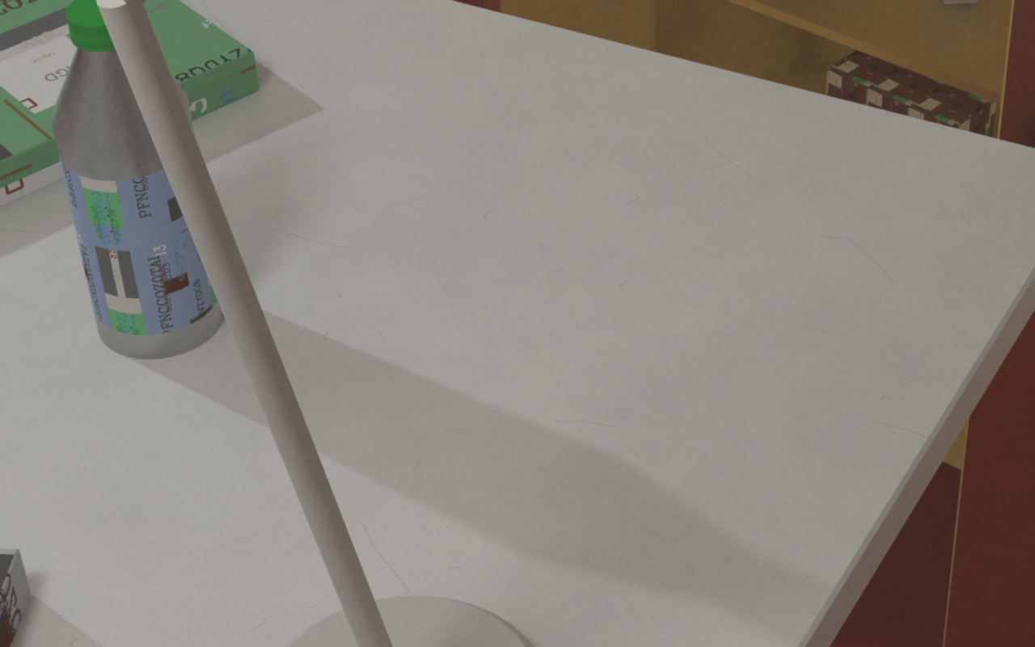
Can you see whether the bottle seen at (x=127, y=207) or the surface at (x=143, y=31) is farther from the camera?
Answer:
The bottle seen at (x=127, y=207) is deeper.
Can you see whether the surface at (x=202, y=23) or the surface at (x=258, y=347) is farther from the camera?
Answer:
The surface at (x=202, y=23) is deeper.
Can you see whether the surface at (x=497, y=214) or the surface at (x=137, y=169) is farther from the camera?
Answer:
The surface at (x=497, y=214) is deeper.
